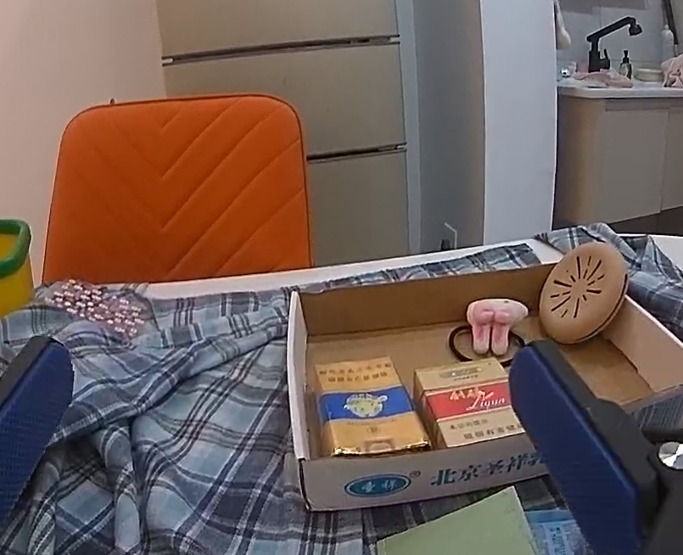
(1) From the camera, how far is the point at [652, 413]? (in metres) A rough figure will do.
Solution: 0.25
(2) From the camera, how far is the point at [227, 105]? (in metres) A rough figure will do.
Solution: 0.56
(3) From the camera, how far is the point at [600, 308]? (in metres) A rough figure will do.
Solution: 0.34
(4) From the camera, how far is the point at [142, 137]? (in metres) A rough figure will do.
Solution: 0.58
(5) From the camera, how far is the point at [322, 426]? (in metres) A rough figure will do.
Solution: 0.29
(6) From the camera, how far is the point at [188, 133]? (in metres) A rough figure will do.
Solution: 0.57
